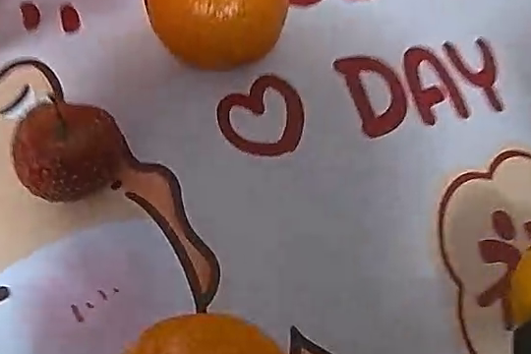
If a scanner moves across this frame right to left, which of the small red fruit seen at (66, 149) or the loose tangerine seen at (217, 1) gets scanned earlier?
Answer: the loose tangerine
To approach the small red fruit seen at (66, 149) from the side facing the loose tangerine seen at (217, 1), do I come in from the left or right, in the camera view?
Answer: right
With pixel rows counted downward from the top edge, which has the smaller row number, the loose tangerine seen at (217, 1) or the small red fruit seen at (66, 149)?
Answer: the loose tangerine
